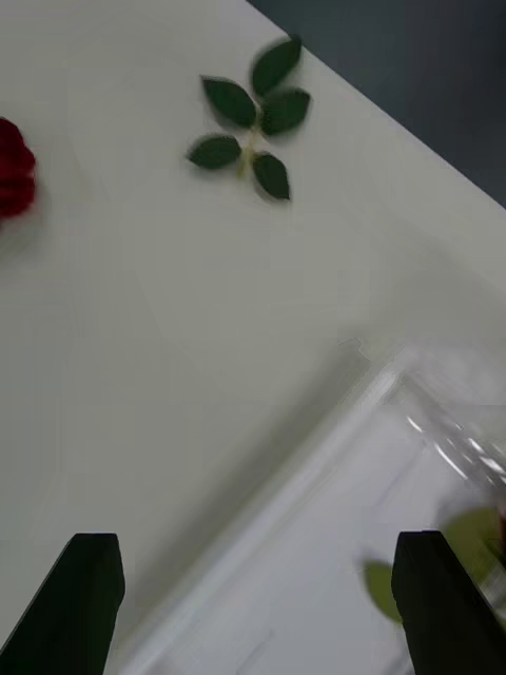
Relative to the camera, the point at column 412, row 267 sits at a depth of 0.35 m.
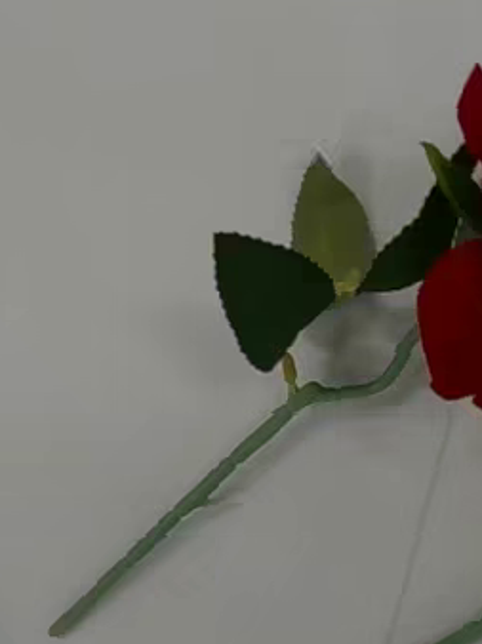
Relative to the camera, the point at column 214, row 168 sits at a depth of 0.29 m.
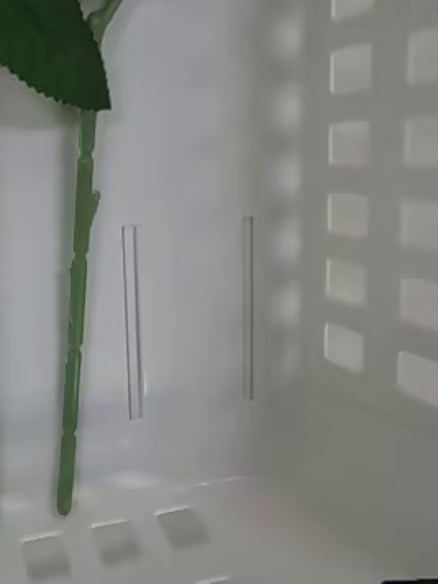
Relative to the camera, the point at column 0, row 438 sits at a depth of 0.22 m.
